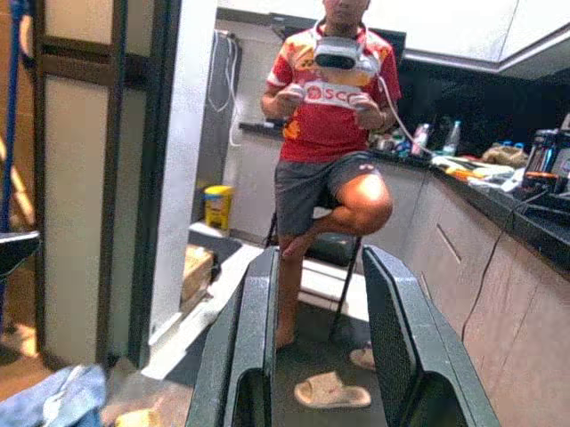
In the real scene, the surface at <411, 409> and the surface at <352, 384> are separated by 1.285 m, point to point.
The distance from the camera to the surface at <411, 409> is 0.073 m.
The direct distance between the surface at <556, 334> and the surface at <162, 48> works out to 1.003 m.
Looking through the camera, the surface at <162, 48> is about 0.891 m away.
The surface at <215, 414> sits 0.061 m from the camera.
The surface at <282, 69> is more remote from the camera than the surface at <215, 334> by 1.172 m.
